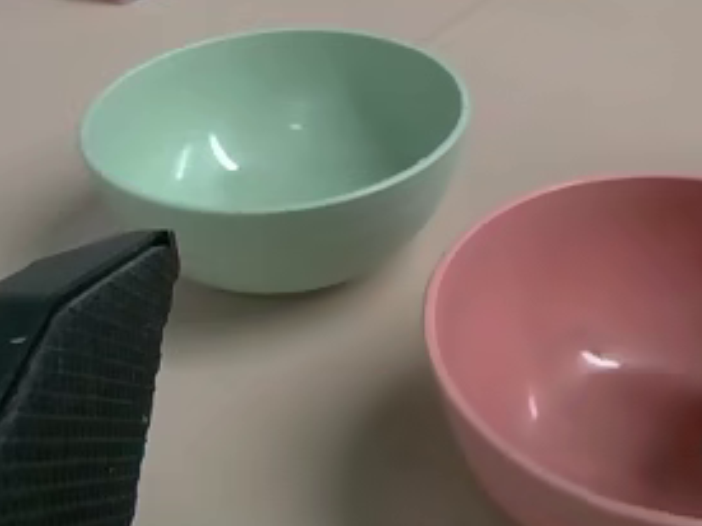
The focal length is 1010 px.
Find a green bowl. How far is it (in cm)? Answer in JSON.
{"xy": [291, 151], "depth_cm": 40.2}
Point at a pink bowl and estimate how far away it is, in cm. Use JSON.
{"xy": [581, 311], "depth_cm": 30.1}
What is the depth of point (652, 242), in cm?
29.9
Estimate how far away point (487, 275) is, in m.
0.279
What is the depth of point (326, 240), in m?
0.316
